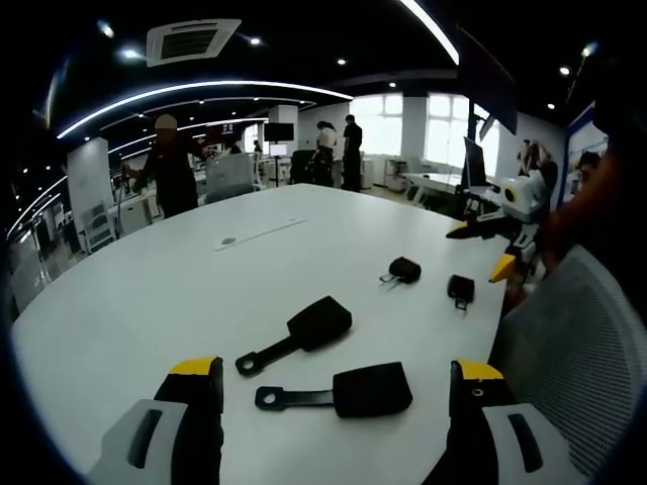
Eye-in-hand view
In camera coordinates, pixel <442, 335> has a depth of 0.26 metres.
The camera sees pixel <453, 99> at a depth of 3.05 metres.
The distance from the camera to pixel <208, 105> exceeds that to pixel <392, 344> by 3.92 metres.
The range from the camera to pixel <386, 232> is 0.56 metres.
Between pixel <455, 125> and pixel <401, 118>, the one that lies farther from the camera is pixel <401, 118>.
